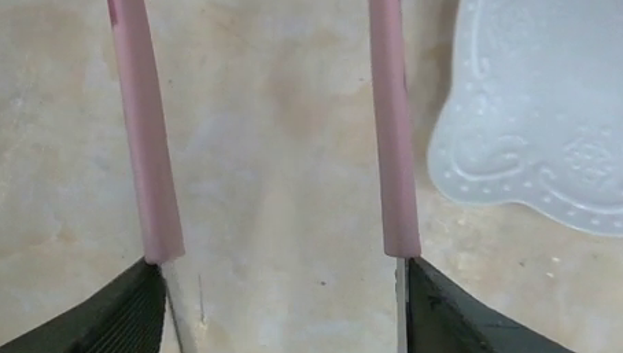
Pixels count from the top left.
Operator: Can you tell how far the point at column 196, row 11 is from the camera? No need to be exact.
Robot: About 23cm.
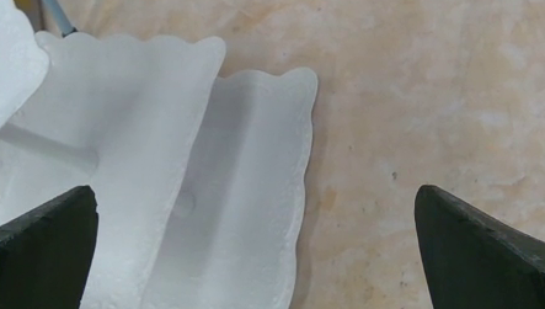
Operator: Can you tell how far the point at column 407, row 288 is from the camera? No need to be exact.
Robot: About 39cm.
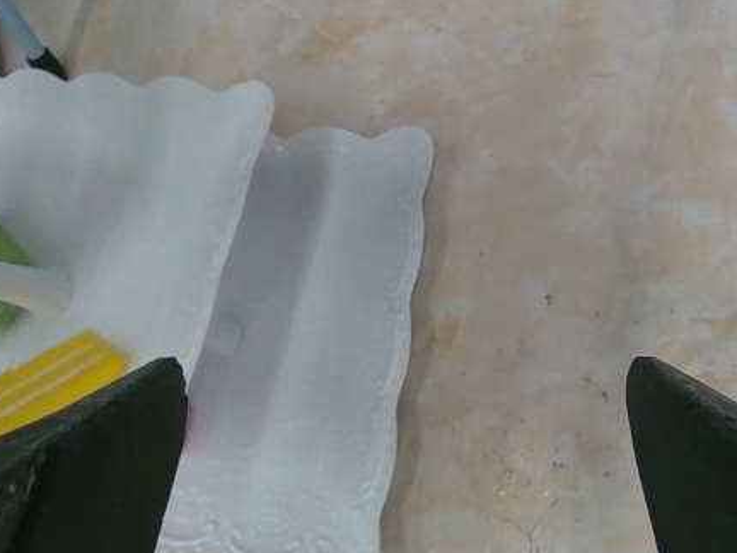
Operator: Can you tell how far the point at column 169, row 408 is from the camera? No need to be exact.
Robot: About 14cm.
